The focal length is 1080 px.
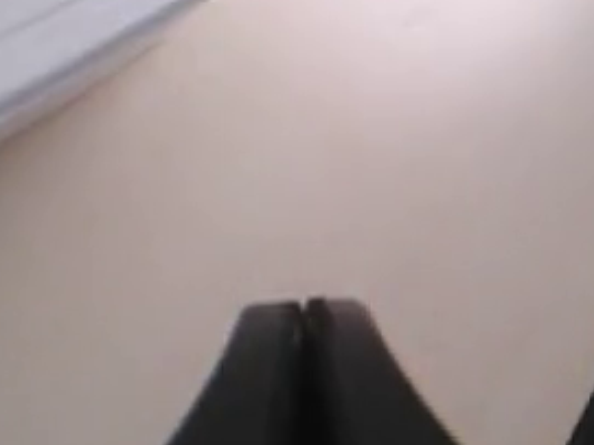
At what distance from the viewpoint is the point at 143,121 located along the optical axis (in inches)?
13.41

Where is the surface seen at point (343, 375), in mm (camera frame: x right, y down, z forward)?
(4, 13, 98)

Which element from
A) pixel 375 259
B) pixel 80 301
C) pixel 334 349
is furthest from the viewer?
pixel 375 259

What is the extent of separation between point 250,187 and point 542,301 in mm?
121

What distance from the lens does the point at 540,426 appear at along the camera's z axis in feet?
1.241

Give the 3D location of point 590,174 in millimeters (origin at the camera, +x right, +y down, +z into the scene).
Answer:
(119, -20, 439)

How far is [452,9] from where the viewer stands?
0.435 meters

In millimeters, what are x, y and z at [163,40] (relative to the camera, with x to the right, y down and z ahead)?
(-45, -60, 355)

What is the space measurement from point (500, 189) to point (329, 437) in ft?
1.079

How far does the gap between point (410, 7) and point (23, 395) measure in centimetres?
21.9

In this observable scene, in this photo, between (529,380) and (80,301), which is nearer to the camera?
(80,301)

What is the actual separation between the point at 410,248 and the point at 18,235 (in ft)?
0.452

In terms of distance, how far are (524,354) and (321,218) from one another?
8.9 centimetres

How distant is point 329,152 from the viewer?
0.375 meters

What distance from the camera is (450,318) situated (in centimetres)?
37.5

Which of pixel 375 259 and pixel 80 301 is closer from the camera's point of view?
pixel 80 301

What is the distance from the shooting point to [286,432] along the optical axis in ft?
0.299

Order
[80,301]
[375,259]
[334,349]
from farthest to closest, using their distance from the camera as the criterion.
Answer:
[375,259]
[80,301]
[334,349]

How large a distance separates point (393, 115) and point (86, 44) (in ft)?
0.602

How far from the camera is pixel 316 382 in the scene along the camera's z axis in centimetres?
9.9

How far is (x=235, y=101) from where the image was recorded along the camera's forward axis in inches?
14.25

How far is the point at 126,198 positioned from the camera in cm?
32.8

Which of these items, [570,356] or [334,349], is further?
[570,356]
